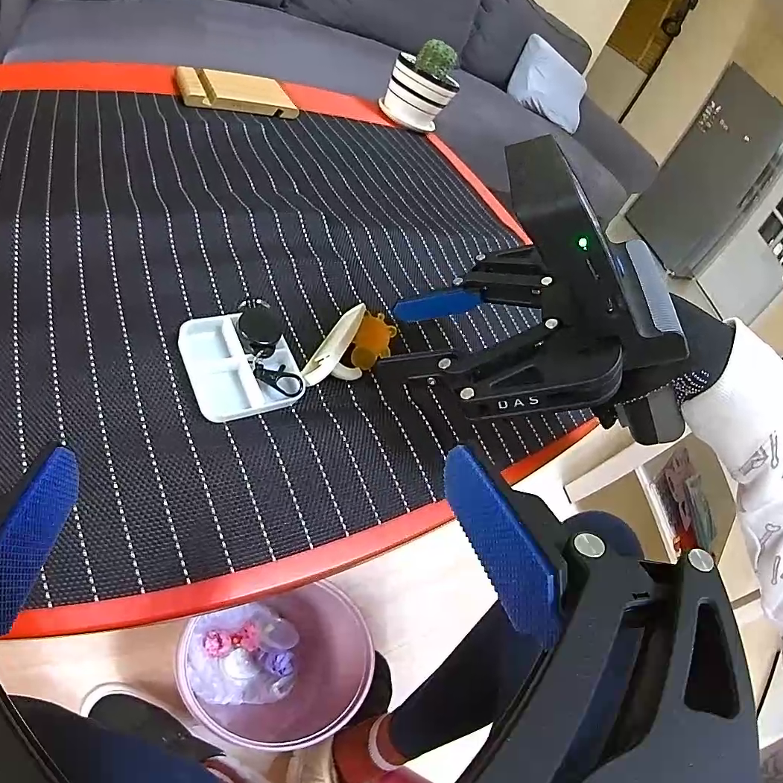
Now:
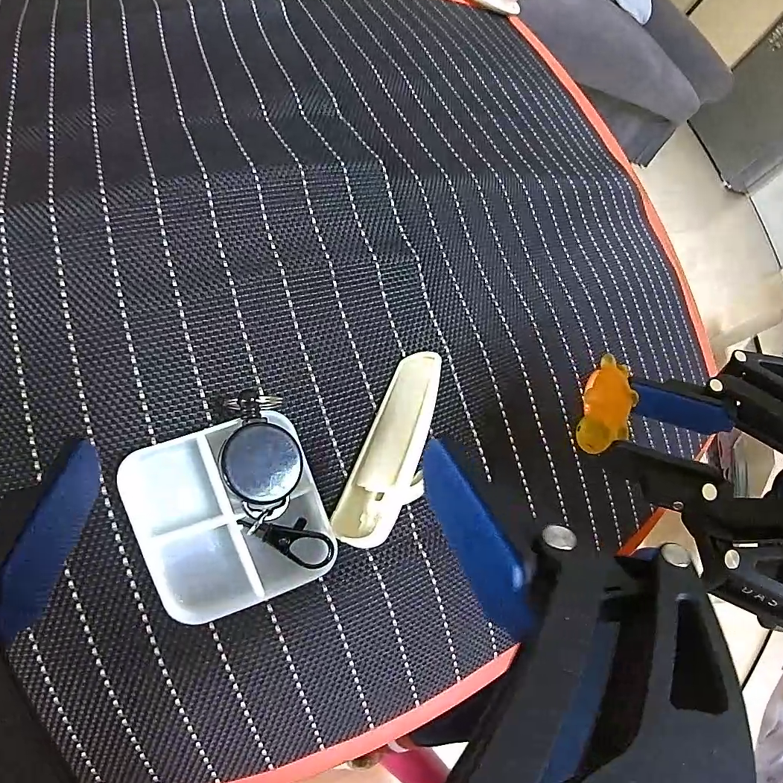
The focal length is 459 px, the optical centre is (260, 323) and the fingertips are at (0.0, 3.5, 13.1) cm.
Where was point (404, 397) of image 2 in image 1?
[341, 327]
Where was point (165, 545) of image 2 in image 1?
[201, 375]
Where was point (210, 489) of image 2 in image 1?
[228, 349]
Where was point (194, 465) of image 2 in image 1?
[221, 334]
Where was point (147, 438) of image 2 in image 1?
[193, 318]
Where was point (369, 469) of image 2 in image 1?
[320, 354]
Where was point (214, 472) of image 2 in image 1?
[232, 336]
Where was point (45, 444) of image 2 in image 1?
[127, 322]
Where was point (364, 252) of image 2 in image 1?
[313, 257]
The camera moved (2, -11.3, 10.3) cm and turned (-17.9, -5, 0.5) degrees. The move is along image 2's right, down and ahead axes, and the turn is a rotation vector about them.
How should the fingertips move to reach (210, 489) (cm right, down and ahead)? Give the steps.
In image 1: (228, 349)
Lens distortion: small
Corrected for the turn = (228, 349) rotated by (17.9, 5, -0.5) degrees = (268, 203)
Shift in y = 203 − 489 = -286 px
Pixels from centre = 203 − 323 = -120 px
Depth = (focal length × move down − pixels from centre × move ahead) / shift = (459 × (-11.3) − (-120) × 10.3) / (-286) = (-5186.7 − (-1236)) / (-286) = -3950.7 / (-286) = 13.8 cm
Right of the camera ≈ -1.6 cm
Down from the camera ≈ 5.3 cm
From the fingertips = (right, down, depth) − fingertips = (-1.6, 5.3, 13.8) − (0.0, 3.5, 13.1) = (-1.6, 1.8, 0.7) cm
Is that point where the fingertips would close? no
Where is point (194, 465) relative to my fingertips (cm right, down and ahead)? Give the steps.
In image 1: (221, 334)
Lens distortion: small
Corrected for the turn = (221, 334) rotated by (17.9, 5, -0.5) degrees = (260, 187)
Shift in y = 187 − 465 = -278 px
Pixels from centre = 187 − 323 = -136 px
Depth = (focal length × move down − pixels from centre × move ahead) / shift = (459 × (-11.3) − (-136) × 10.3) / (-278) = (-5186.7 − (-1400.8)) / (-278) = -3785.9 / (-278) = 13.6 cm
Right of the camera ≈ -2.0 cm
Down from the camera ≈ 4.4 cm
From the fingertips = (right, down, depth) − fingertips = (-2.0, 4.4, 13.6) − (0.0, 3.5, 13.1) = (-2.0, 0.9, 0.5) cm
Is that point where the fingertips would close? maybe
